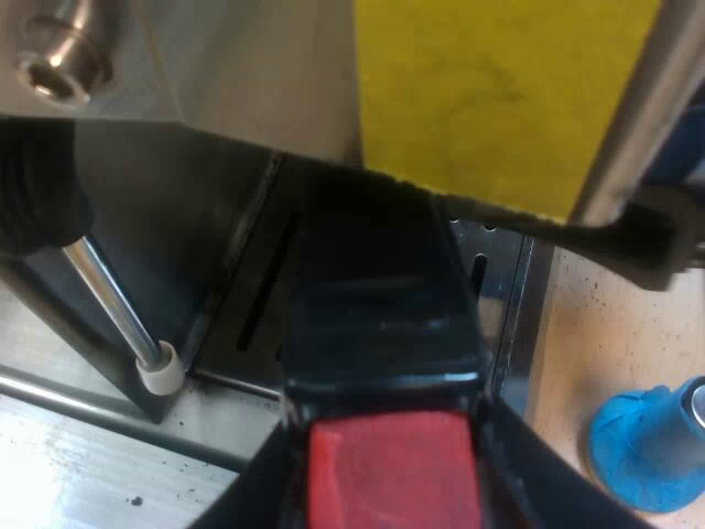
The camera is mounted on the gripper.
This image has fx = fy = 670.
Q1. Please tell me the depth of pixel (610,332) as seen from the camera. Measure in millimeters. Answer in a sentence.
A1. The camera sees pixel (610,332) at a depth of 318 millimeters.

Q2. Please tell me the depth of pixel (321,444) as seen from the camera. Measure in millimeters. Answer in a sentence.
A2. The camera sees pixel (321,444) at a depth of 83 millimeters.

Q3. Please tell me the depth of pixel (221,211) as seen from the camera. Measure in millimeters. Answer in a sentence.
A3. The camera sees pixel (221,211) at a depth of 254 millimeters.

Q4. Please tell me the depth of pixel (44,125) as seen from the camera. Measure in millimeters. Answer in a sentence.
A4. The camera sees pixel (44,125) at a depth of 130 millimeters.

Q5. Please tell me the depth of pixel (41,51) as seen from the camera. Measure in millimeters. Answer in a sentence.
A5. The camera sees pixel (41,51) at a depth of 75 millimeters.

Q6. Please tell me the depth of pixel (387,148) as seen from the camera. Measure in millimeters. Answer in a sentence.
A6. The camera sees pixel (387,148) at a depth of 74 millimeters.

